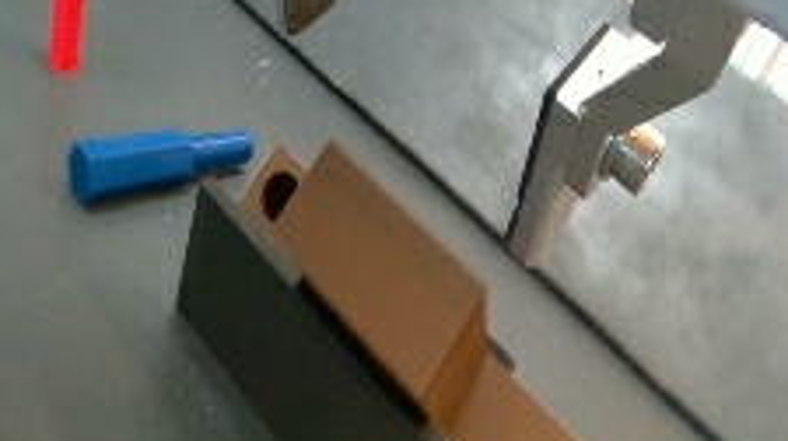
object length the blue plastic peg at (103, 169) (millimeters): 98
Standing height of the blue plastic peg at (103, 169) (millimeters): 21
